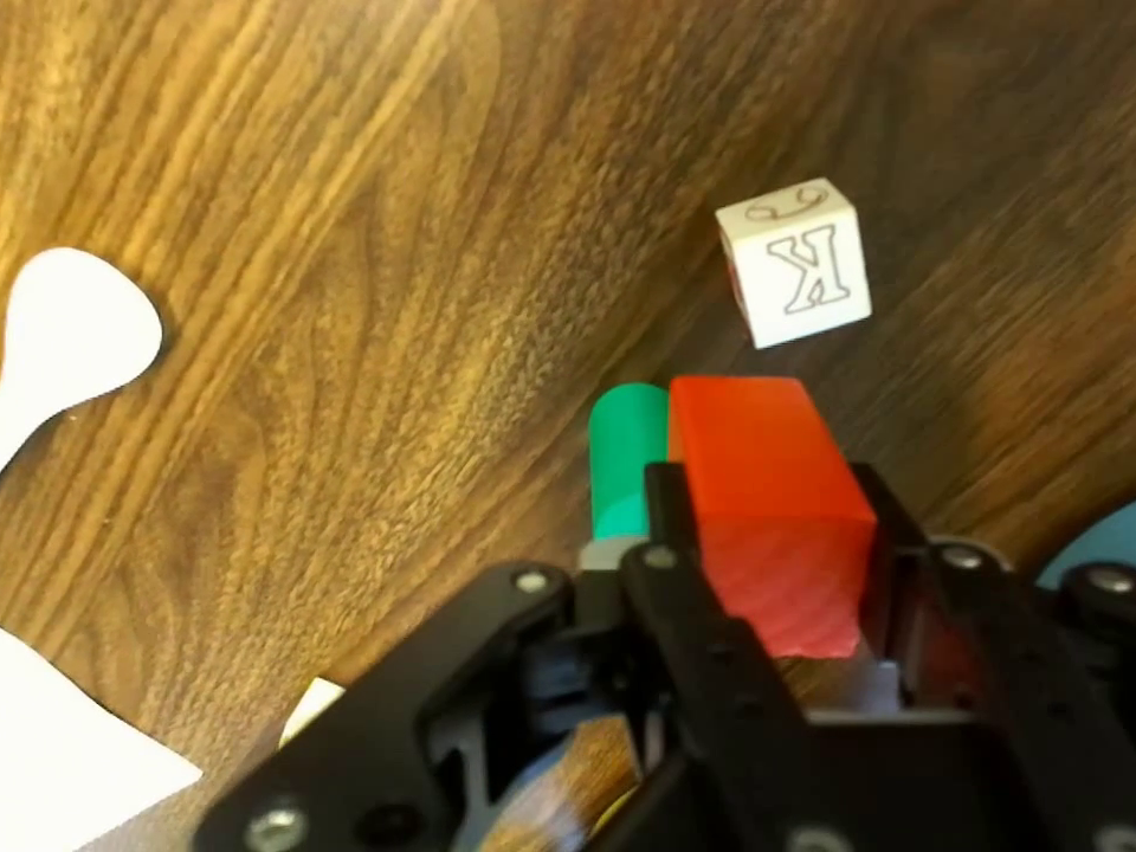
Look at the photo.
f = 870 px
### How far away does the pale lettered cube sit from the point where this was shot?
I'd say 8.3 inches.

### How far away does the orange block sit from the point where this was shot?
I'd say 6.1 inches.

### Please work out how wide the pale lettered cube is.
About 1.3 inches, judging by the image.

